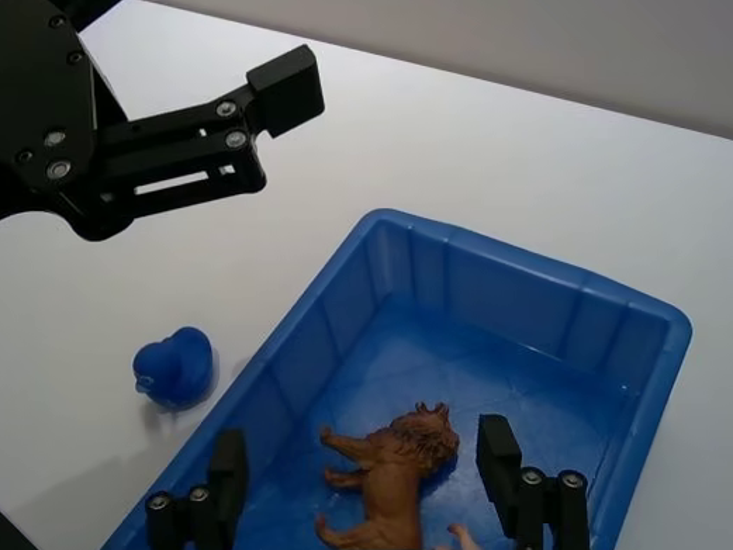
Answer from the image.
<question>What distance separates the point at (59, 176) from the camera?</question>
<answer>Approximately 0.127 meters.</answer>
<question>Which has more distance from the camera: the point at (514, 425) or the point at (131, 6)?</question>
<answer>The point at (131, 6) is more distant.</answer>
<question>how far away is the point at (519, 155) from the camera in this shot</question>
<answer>It's about 0.454 meters away.</answer>
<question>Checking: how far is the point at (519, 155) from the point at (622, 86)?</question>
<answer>~0.109 meters</answer>
